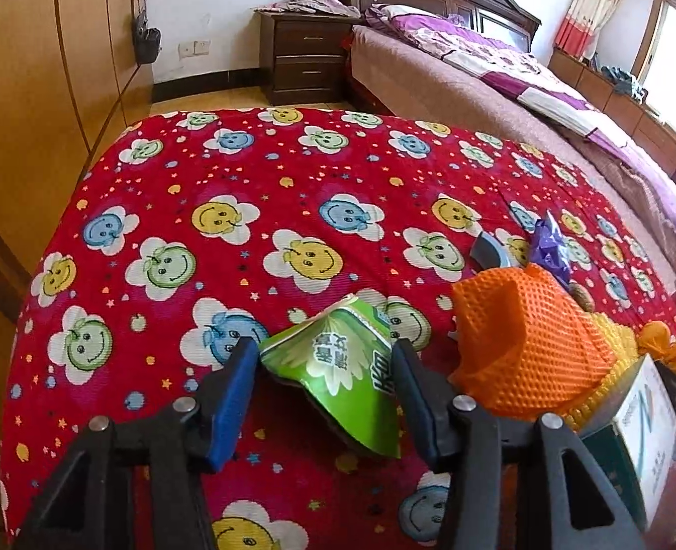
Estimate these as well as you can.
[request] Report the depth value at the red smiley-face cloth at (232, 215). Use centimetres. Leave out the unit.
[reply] 16.5
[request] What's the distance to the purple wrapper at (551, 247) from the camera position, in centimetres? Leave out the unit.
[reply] 15.0
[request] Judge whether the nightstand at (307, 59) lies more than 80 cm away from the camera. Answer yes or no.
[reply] yes
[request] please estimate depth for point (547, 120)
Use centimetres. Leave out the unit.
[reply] 76.1
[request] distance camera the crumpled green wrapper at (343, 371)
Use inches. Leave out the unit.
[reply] 3.8
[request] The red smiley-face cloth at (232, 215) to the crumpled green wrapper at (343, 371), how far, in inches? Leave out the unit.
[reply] 4.4
